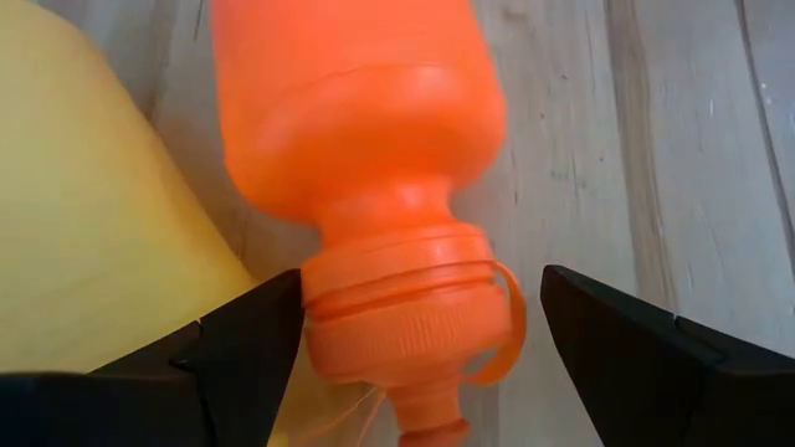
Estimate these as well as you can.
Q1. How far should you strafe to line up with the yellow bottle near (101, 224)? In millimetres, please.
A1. 81 left

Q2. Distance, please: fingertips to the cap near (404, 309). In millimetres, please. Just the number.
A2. 28

